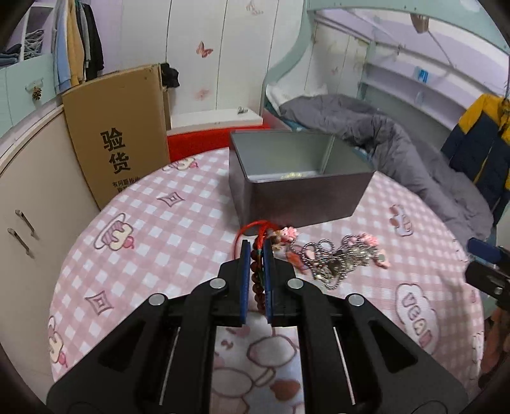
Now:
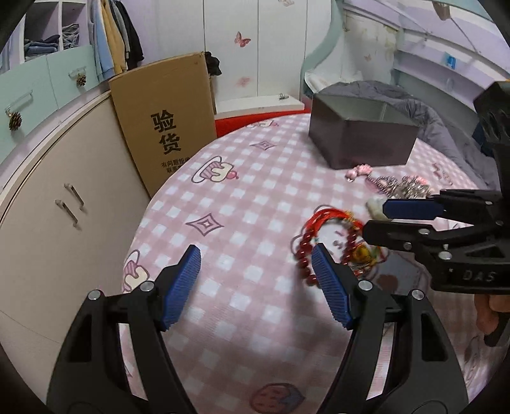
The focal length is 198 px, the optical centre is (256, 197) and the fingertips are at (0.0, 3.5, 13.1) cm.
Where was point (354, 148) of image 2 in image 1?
[275, 206]
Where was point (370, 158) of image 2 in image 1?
[301, 214]
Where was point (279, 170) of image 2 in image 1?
[177, 239]
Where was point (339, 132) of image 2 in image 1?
[249, 194]
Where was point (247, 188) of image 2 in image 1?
[139, 263]
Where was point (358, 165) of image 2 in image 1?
[278, 230]
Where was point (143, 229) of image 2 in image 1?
[56, 295]
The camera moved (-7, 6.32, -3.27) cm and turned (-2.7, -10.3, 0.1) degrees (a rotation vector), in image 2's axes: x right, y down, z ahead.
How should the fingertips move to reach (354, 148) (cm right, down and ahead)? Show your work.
Same point in image 1: (275, 206)
Lens distortion: too large to triangulate
Depth: about 20.6 cm
Right of the camera: about 11.4 cm
Down from the camera: about -5.7 cm
From the fingertips = (right, down, depth) - fingertips = (11.4, -5.7, 20.6) - (0.0, 3.5, 13.1) = (11.4, -9.2, 7.5) cm
Would the fingertips close on that exact spot? no
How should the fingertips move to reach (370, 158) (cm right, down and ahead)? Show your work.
Same point in image 1: (301, 214)
Lens distortion: too large to triangulate
Depth: about 22.1 cm
Right of the camera: about 14.7 cm
Down from the camera: about -4.9 cm
From the fingertips = (right, down, depth) - fingertips = (14.7, -4.9, 22.1) - (0.0, 3.5, 13.1) = (14.7, -8.4, 9.0) cm
Would the fingertips close on that exact spot? no
